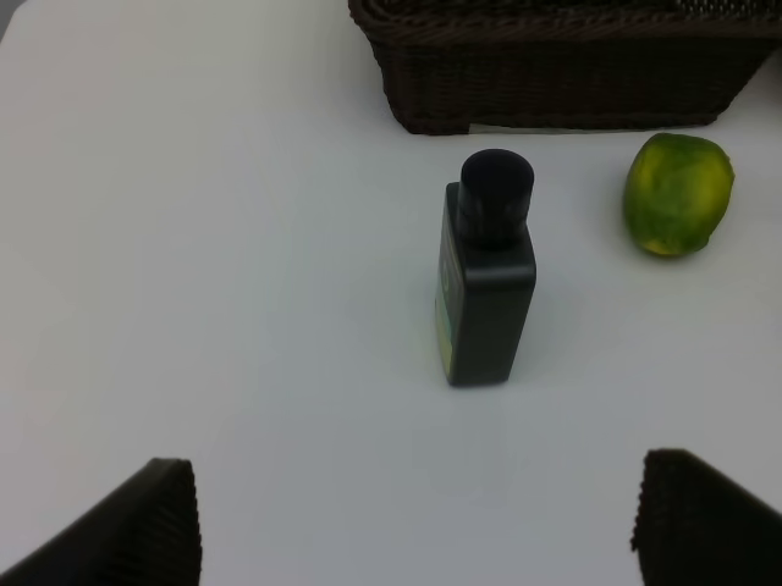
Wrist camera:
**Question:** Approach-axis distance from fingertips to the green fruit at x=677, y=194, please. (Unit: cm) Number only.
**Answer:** 32.0

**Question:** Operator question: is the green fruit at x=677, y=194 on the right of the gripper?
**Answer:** yes

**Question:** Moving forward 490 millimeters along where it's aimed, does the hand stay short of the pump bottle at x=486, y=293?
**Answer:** no

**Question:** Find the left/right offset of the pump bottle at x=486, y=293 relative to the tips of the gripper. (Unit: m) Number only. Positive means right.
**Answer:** 0.039

